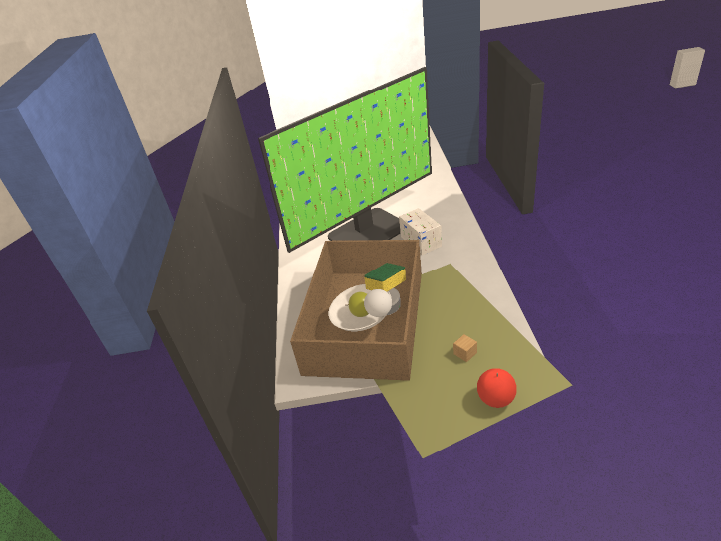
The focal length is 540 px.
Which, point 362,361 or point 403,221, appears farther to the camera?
point 403,221

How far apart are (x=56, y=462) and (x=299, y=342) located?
1.37 m

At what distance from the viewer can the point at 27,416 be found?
2183 mm

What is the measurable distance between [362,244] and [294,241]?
0.20 meters

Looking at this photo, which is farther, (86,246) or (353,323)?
(86,246)

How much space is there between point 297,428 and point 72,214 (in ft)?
3.68

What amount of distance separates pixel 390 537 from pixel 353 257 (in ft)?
2.81

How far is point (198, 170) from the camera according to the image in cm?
145.7

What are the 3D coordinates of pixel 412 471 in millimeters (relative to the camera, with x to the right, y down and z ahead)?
(172, 665, 1778)

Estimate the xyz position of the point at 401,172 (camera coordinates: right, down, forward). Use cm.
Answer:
(12.8, -30.7, 168.0)

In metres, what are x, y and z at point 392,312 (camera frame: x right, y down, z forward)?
(0.083, 0.109, 1.395)

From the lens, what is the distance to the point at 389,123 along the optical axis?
1.56 meters

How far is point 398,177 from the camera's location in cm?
168.1

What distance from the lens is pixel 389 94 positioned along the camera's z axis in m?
1.51

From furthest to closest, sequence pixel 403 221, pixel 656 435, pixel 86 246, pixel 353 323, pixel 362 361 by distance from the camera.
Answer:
pixel 86 246 > pixel 656 435 > pixel 403 221 > pixel 353 323 > pixel 362 361

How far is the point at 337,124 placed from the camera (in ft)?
4.74

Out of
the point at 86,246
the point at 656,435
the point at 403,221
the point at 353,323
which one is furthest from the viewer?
the point at 86,246

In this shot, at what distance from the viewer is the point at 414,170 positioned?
1.71 metres

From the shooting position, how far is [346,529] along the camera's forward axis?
1659 millimetres

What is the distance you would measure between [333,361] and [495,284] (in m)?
0.50

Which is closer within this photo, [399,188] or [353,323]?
[353,323]

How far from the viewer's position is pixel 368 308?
1.27 m

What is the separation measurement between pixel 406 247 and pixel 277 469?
0.93 metres
